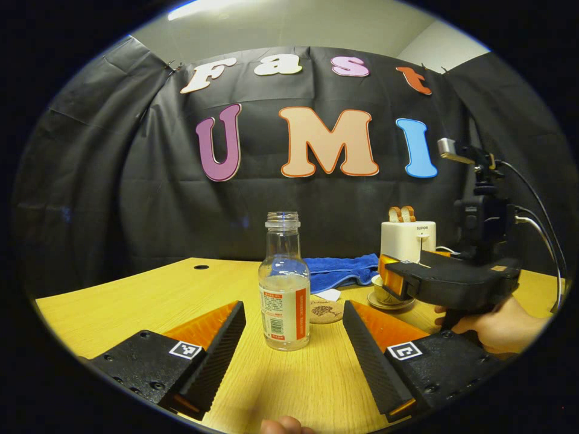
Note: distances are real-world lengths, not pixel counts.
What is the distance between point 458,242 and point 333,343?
26.46 inches

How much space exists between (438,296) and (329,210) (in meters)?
0.55

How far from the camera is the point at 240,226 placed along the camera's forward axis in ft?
2.33

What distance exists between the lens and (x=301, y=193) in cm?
67.1

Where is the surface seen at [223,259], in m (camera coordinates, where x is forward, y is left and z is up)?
(0.734, 0.269, -0.195)

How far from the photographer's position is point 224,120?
66.8 centimetres

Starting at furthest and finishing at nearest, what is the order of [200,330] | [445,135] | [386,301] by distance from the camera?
[445,135]
[386,301]
[200,330]

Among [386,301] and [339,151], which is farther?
[339,151]

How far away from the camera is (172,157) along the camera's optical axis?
2.353 ft

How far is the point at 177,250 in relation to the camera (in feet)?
2.39

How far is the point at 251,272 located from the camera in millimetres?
582

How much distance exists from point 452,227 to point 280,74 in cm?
103.7

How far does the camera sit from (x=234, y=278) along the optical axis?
52.3cm

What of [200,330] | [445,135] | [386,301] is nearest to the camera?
[200,330]

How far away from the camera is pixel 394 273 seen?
0.652 feet

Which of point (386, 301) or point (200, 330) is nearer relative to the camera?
point (200, 330)

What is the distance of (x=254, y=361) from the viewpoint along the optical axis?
0.18 m

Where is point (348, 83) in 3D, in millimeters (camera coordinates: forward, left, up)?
(631, -254, 676)

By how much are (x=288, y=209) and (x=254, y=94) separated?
588 mm

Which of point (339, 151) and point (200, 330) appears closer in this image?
point (200, 330)

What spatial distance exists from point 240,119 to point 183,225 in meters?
0.55

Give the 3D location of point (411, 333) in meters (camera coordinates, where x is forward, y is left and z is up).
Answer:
(0.081, -0.076, -0.083)

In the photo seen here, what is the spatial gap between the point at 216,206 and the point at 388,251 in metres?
0.64
